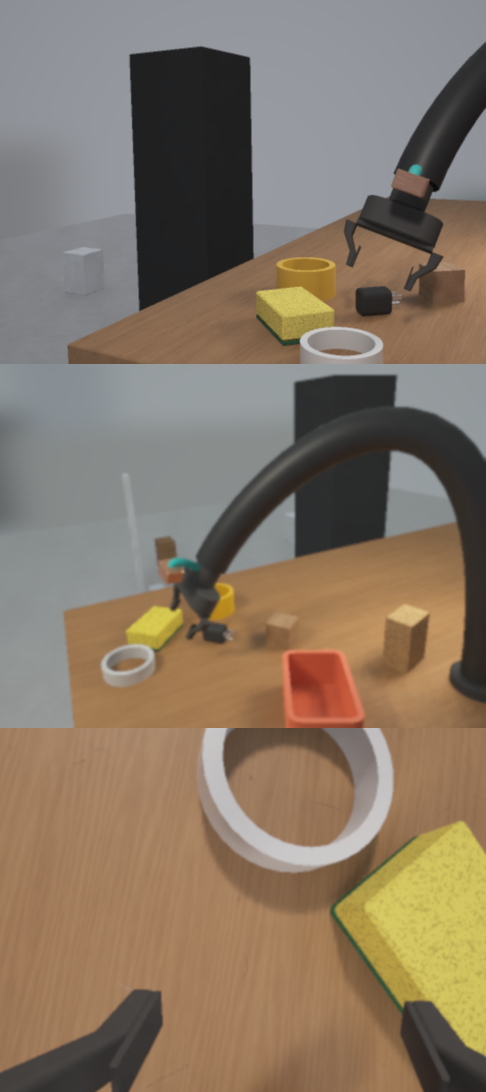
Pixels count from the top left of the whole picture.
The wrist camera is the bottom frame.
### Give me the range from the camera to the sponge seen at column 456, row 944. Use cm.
16.9 cm

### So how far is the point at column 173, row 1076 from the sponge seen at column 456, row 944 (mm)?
137 mm

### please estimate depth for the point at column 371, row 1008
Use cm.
20.1 cm

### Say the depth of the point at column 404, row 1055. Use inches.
8.0 in

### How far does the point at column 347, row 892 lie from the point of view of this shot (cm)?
19.9 cm

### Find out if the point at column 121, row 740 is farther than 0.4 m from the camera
No

